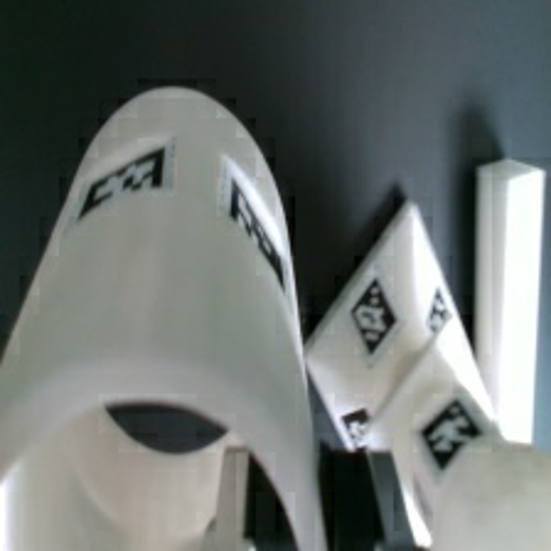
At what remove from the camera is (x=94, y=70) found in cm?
21.2

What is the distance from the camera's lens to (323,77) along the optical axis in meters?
0.229

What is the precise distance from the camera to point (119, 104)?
217mm

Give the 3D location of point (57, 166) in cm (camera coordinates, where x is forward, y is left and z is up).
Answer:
(21.8, 12.4, 3.3)

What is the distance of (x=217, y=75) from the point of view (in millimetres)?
221

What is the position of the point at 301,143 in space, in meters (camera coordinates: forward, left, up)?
(0.234, -0.013, 0.043)

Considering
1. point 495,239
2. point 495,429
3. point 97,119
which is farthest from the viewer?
point 495,239

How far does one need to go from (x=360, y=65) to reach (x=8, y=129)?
19.8 cm

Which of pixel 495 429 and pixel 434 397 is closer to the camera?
pixel 495 429

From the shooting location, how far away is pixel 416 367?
0.640 ft

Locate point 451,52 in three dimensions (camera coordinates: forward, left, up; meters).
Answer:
(0.237, -0.104, 0.075)

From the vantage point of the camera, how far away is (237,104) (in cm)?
22.5

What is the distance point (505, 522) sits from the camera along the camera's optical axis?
0.131 meters

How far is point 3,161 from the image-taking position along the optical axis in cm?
21.4

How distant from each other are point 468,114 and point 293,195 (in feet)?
0.373

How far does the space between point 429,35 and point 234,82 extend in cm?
11.7

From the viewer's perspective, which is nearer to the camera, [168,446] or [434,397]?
[434,397]

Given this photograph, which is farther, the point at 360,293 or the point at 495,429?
the point at 360,293

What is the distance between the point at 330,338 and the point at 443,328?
0.227ft

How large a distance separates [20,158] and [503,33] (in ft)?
0.935

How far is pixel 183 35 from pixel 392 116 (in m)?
0.126

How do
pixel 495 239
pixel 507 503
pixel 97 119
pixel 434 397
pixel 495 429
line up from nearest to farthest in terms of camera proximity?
pixel 507 503, pixel 495 429, pixel 434 397, pixel 97 119, pixel 495 239

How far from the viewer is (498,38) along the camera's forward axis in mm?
239
